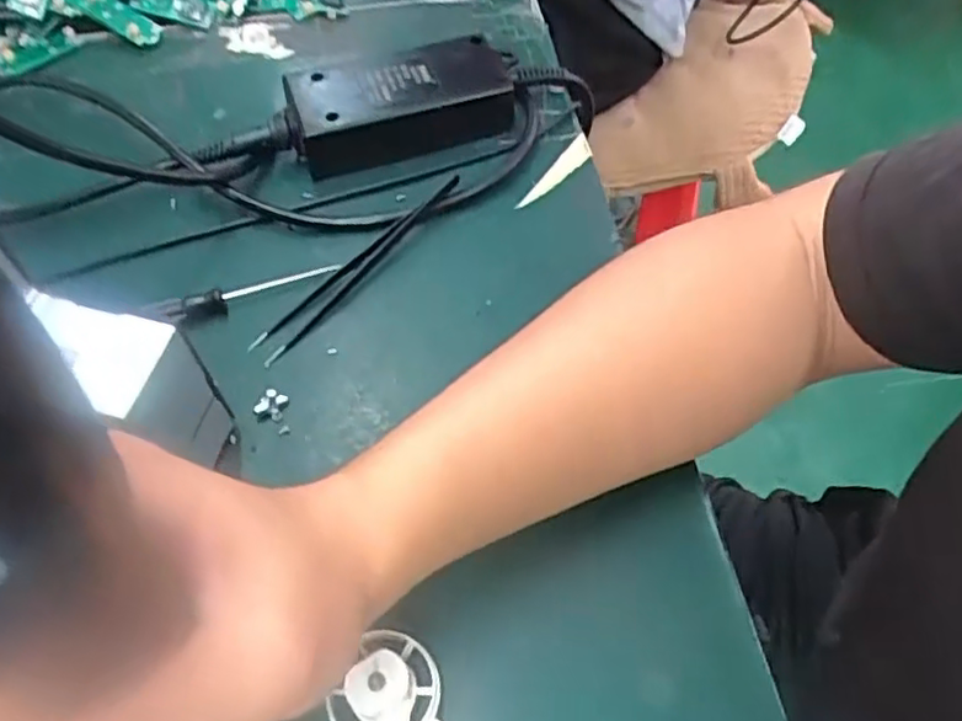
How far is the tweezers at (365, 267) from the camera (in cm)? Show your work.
Opposite edges: (249, 351), (459, 175)
True span across the line of sight ≈ 13.5 cm
Apparent span = √((459 − 249)² + (351 − 175)²) = 274 px
Focal length ≈ 780 px
Distance from the camera = focal length × true span / apparent span = 780 × 13.5 / 274 = 38.4 cm
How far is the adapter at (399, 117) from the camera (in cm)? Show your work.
Opposite edges: (295, 130), (512, 78)
True span across the line of sight ≈ 12.0 cm
Apparent span = √((512 − 295)² + (130 − 78)²) = 223 px
Distance from the camera = focal length × true span / apparent span = 780 × 12.0 / 223 = 42.0 cm
